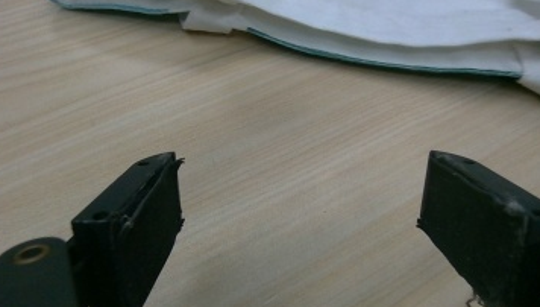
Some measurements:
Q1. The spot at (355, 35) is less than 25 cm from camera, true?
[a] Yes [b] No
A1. a

